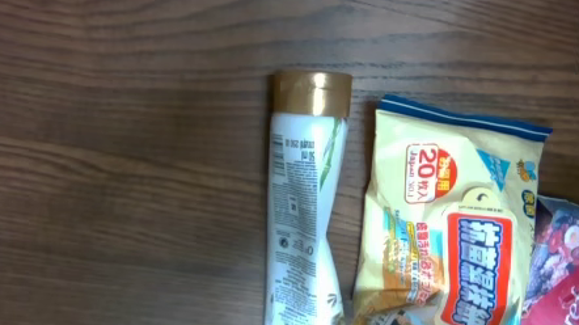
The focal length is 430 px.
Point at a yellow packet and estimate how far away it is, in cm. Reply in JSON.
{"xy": [448, 218], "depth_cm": 28.0}
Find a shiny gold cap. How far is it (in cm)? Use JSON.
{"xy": [312, 93], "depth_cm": 24.6}
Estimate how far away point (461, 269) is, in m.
0.285
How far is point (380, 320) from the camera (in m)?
0.287
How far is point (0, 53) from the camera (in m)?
0.264
